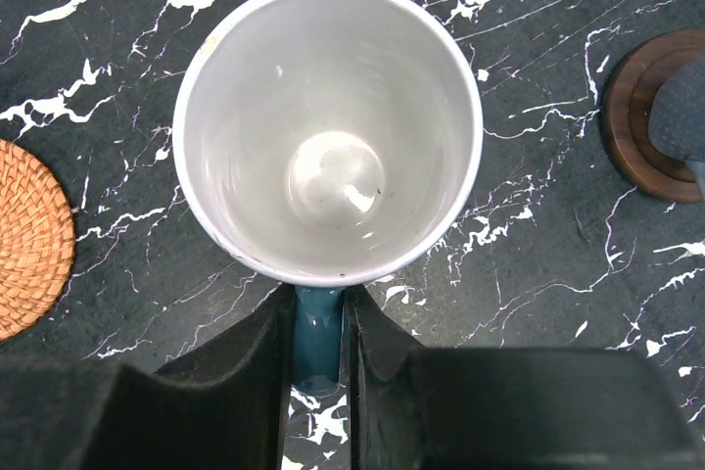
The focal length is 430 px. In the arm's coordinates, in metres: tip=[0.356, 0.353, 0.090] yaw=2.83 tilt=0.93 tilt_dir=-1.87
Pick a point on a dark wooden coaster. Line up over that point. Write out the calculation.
Dark wooden coaster: pixel (659, 173)
Where the gripper would land: (319, 289)
Error right in the picture ≈ 0.172 m
Error up in the picture ≈ 0.054 m
Picture right, in the arm's axes = (cos(yaw), sin(yaw)) = (cos(2.83), sin(2.83)) = (-0.952, 0.307)
Picture up, in the arm's axes = (-sin(yaw), cos(yaw)) = (-0.307, -0.952)
Move = error right · picture right + error up · picture up = 0.172 · (-0.952, 0.307) + 0.054 · (-0.307, -0.952) = (-0.180, 0.001) m
New position = tip + move = (0.356, 0.353) + (-0.180, 0.001) = (0.176, 0.354) m
Distance to move = √((-0.180)² + 0.001²) = 0.180 m
Lined up to begin with (within 0.02 m)? 0.180 ≥ 0.02, so no
